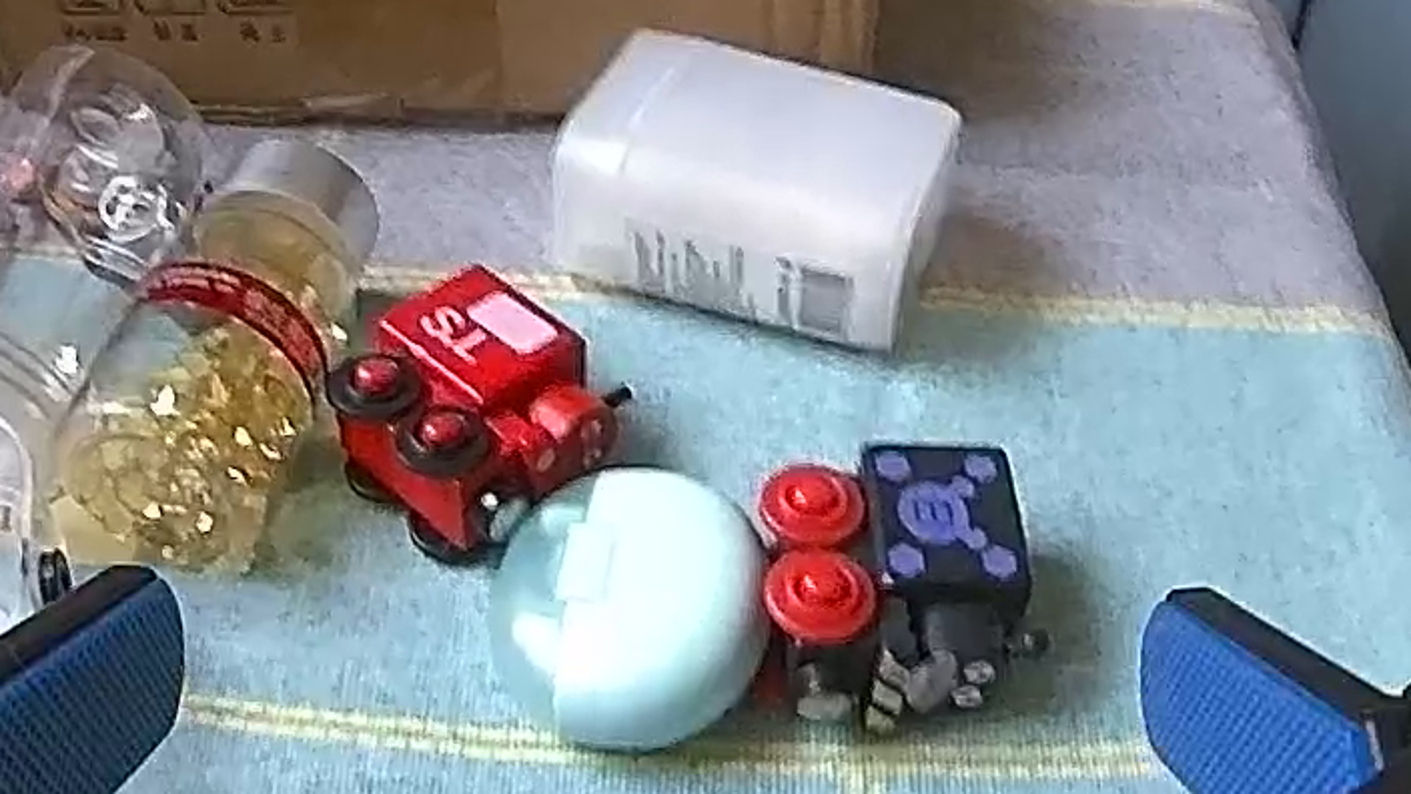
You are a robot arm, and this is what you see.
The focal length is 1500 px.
Query: Going by the photo, to move the black toy engine to where the red toy train is, would you go right or left?
Result: left
Query: Going from the red toy train at (480,395) to the white box at (760,185), what are the camera-frame left/right, up/down and forward/back distances?
Result: 5.8 cm right / 4.3 cm up / 3.8 cm forward
Query: how far and which way, in camera directions (left/right, up/down, forward/back), is the white box at (760,185) from the mint egg-shaped case at (640,606)?
Result: 2.6 cm right / 7.8 cm up / 7.1 cm forward
Query: Assuming the white box at (760,185) stays put, should the black toy engine be carried down or up in the picture to reach it?
Result: up
Query: I need to know whether the mint egg-shaped case at (640,606) is too wide for fingers that open to 10 cm. Is it?
Result: no
